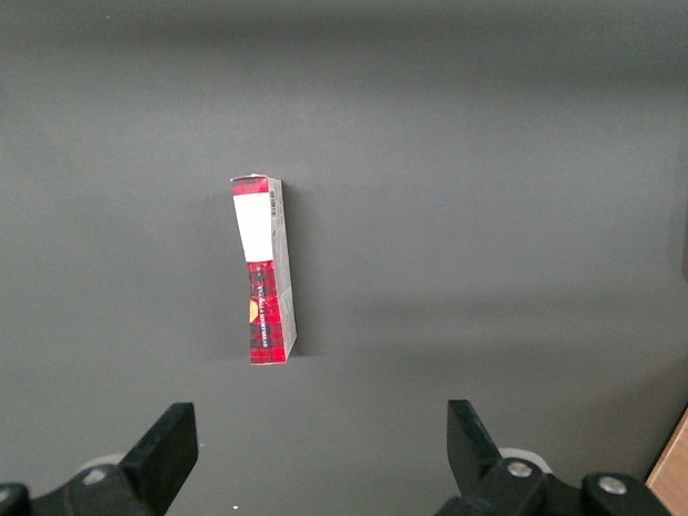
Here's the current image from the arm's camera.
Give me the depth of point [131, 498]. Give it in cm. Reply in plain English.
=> Somewhere near 9 centimeters.
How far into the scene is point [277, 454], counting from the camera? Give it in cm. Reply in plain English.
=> Maybe 59 centimeters.
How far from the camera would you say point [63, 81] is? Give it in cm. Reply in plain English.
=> Around 51 centimeters.
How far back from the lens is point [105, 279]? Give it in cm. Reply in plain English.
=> About 55 centimeters from the camera.
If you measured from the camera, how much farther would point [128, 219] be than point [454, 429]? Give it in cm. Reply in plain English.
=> Estimated 41 centimeters.
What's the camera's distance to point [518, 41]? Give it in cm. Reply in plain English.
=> About 50 centimeters.
